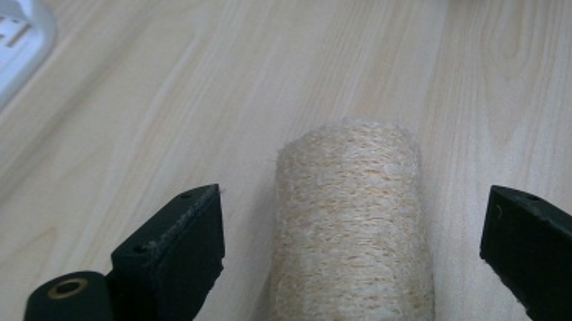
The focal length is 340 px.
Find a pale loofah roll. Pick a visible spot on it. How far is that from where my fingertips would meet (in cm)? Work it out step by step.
Where the fingertips would meet: pixel (352, 204), depth ~ 11.4 cm
Pale loofah roll: pixel (352, 310), depth ~ 7.8 cm
Ahead = object depth - fingertip depth = 7.8 - 11.4 = -3.6 cm
Right of the fingertips ~ -0.3 cm
Down from the fingertips ~ 2.3 cm
Distance = sqrt(ahead**2 + right**2 + down**2) = sqrt((-3.6)**2 + (-0.3)**2 + 2.3**2) = 4.3 cm
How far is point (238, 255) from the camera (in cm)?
13.0
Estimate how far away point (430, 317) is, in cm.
8.8
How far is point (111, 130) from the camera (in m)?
0.153
